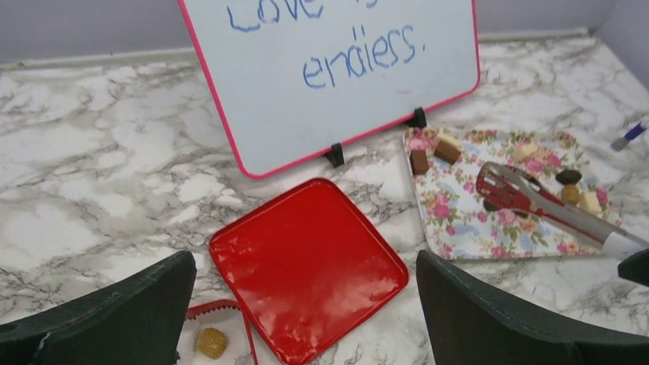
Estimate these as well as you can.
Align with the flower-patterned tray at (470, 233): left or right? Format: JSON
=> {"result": "right"}
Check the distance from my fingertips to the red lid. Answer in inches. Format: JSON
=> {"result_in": 11.8}
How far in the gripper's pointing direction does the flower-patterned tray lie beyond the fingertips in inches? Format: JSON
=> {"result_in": 8.4}
